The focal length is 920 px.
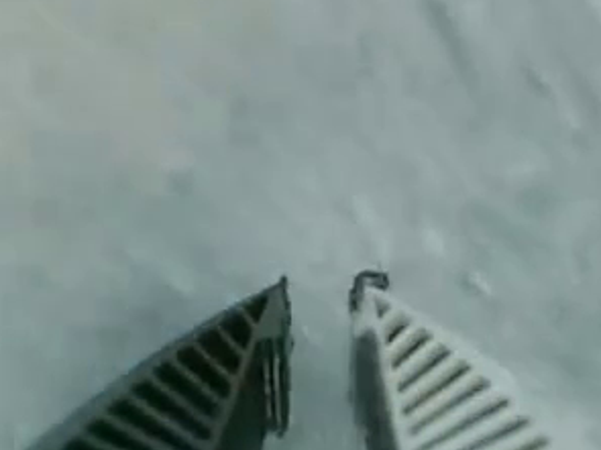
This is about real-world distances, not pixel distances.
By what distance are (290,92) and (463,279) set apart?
0.07m

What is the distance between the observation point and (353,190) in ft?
0.73

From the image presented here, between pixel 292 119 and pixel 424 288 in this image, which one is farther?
pixel 292 119

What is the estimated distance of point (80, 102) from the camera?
11.01 inches

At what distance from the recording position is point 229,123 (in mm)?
248

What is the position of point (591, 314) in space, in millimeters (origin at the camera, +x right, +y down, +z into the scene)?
(60, 18, 189)

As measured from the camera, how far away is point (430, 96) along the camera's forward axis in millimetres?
220

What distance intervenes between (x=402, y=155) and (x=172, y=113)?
0.243 feet

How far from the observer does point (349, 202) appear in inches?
8.81

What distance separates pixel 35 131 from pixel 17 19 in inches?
1.78

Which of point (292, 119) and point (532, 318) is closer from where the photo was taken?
point (532, 318)

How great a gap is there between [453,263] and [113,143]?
113 mm

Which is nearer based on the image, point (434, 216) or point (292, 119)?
point (434, 216)

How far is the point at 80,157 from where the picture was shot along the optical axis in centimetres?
27.3

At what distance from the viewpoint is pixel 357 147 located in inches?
8.91

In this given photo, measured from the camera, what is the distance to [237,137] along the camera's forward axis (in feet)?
0.81

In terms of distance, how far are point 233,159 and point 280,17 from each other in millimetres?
42

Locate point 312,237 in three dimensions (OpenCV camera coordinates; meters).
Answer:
(0.003, 0.003, 0.226)

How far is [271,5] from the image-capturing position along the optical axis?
0.25 metres

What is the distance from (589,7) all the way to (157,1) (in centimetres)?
13.0

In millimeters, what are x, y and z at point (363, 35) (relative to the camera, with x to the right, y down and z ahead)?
(16, -49, 234)
